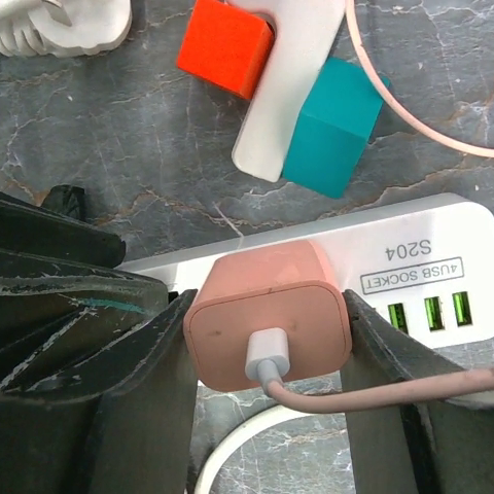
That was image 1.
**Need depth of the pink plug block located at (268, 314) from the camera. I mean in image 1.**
around 113mm

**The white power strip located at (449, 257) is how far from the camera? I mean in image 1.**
around 147mm

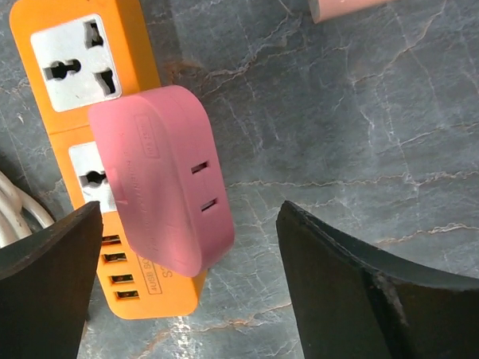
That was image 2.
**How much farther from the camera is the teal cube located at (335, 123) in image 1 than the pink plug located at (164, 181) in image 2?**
30mm

